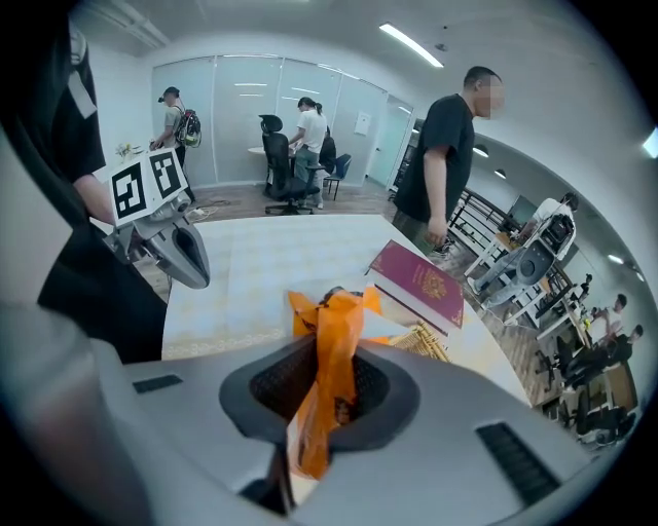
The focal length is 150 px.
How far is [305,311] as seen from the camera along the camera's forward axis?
10.9 cm

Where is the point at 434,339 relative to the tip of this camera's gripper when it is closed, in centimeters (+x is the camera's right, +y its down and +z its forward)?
(18.1, 7.6, 10.2)

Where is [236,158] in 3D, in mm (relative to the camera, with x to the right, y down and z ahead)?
(-1589, -1788, 2206)

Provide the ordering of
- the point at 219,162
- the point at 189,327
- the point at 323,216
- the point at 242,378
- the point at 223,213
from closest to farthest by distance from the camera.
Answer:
1. the point at 242,378
2. the point at 189,327
3. the point at 323,216
4. the point at 223,213
5. the point at 219,162

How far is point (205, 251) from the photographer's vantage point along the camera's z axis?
0.22 meters

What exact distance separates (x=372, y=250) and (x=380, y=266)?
0.466 feet

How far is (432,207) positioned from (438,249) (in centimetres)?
197.0

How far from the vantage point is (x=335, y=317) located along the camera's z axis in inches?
3.67

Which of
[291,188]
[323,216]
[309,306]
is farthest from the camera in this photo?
[291,188]

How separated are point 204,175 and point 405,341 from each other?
3424mm

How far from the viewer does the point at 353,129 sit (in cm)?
263.4

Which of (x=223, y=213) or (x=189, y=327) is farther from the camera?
(x=223, y=213)

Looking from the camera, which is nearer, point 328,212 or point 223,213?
point 223,213

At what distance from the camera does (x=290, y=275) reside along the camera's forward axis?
366 mm

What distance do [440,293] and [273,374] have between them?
0.43 meters

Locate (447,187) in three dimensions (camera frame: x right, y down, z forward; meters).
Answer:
(0.587, -0.359, 0.609)

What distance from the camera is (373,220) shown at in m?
0.68

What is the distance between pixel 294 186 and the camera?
1.55 meters

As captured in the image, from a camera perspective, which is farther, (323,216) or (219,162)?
(219,162)

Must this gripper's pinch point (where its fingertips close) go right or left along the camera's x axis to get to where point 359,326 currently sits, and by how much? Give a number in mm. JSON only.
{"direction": "right", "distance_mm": 27}

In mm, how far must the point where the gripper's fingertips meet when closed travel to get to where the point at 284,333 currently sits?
194

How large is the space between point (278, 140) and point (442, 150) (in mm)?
1286

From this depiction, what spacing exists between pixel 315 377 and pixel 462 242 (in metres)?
3.74

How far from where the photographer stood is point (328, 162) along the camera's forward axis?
2.15 m

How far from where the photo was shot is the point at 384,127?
3057 mm

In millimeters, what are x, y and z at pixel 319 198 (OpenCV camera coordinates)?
(-133, -956, 2299)

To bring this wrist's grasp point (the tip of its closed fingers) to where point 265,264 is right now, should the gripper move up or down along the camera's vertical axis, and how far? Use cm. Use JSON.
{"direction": "up", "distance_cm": 4.3}
